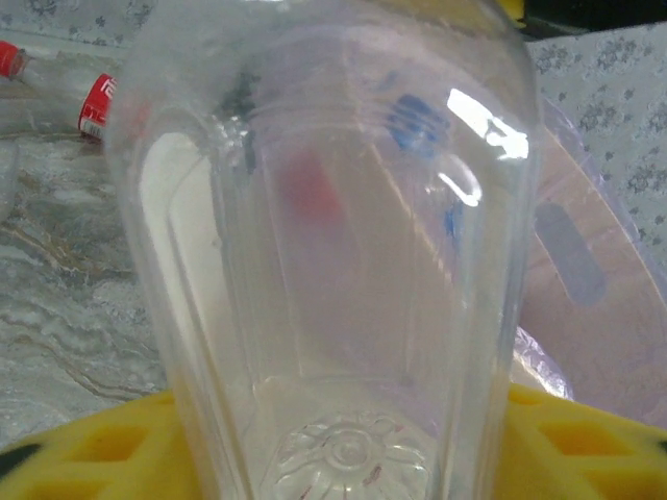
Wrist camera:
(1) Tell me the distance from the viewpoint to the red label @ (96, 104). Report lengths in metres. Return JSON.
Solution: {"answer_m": 0.384}
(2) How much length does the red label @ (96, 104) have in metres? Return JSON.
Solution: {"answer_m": 0.061}
